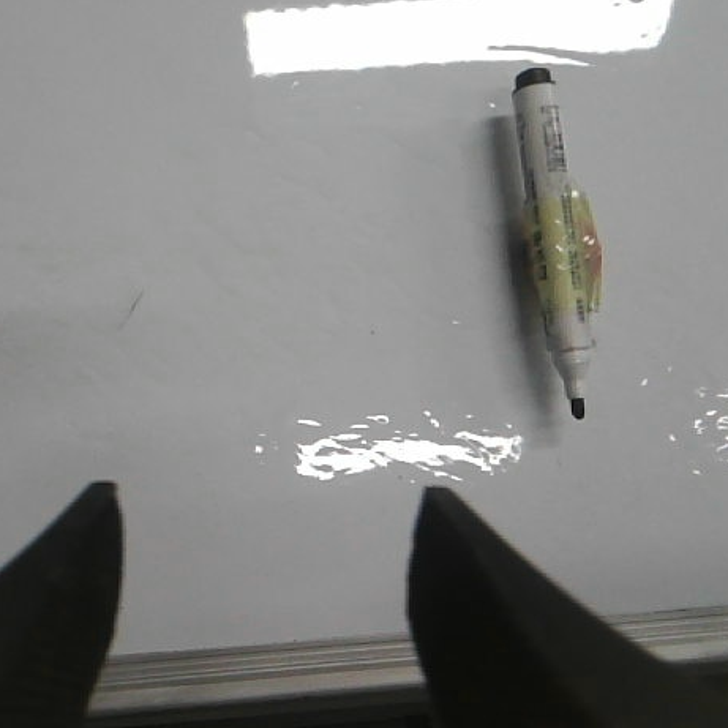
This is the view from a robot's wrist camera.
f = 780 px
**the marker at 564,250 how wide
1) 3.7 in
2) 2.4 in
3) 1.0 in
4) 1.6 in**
3) 1.0 in

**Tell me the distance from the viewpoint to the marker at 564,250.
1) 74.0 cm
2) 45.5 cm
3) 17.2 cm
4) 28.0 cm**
4) 28.0 cm

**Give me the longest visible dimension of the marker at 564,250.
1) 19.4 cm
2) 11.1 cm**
2) 11.1 cm

